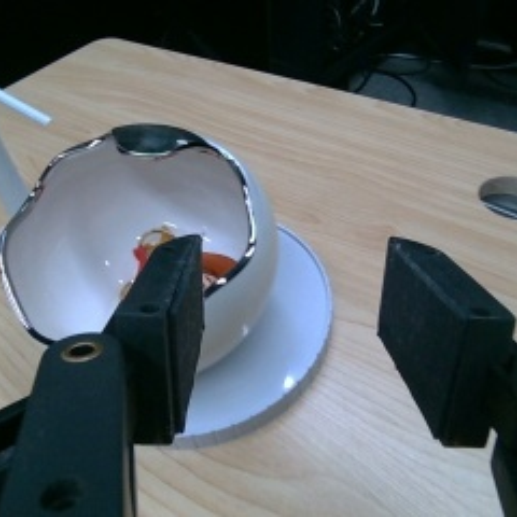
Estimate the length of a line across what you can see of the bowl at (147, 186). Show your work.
True size ~ 13.8 cm
Edge pixels: (11, 218), (276, 263)
Size in pixels = sqrt((276 - 11)**2 + (263 - 218)**2) = 269 px
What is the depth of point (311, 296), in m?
0.28
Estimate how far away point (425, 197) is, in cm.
35.2
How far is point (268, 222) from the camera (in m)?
0.22
